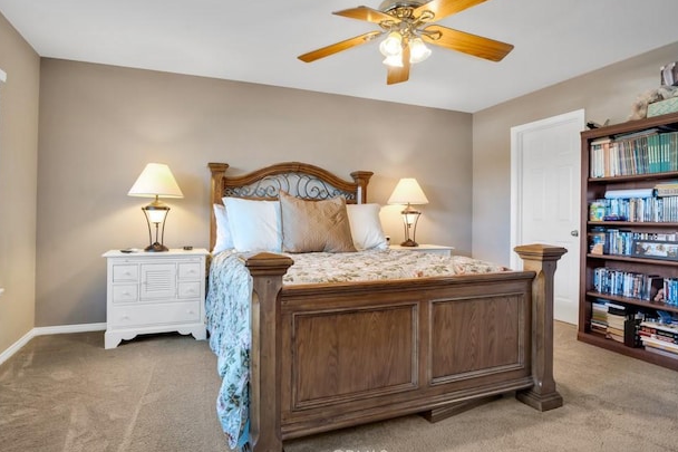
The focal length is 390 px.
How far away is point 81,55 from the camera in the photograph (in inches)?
130

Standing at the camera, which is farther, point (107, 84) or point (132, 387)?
point (107, 84)

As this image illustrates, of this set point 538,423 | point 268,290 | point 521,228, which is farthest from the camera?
point 521,228

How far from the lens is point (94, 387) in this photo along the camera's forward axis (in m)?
2.31

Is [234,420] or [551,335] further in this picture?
[551,335]

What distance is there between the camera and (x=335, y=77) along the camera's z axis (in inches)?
149

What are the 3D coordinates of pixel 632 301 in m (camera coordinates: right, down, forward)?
(2.28, 0.59, 3.01)

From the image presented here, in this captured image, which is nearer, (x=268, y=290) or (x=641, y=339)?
(x=268, y=290)

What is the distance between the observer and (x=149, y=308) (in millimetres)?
3136

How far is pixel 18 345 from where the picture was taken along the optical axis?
2.94 m

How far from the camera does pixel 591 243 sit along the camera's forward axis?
3.36 meters

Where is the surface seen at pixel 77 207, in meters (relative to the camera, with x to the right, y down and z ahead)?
(-2.33, -0.17, 3.42)

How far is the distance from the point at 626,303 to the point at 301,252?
266 cm

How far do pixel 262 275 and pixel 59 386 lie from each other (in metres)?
1.74

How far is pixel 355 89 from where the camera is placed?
4.14m

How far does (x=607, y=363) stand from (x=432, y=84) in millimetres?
2875

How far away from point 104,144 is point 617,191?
449cm

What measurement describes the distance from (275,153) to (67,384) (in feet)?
8.60

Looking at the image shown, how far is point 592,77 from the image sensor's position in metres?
3.59

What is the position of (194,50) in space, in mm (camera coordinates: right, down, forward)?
(-1194, -1447, 3191)

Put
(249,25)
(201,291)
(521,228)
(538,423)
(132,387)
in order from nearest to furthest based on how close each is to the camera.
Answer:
(538,423)
(132,387)
(249,25)
(201,291)
(521,228)

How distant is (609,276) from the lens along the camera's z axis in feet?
10.7

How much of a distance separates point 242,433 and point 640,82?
3940 millimetres
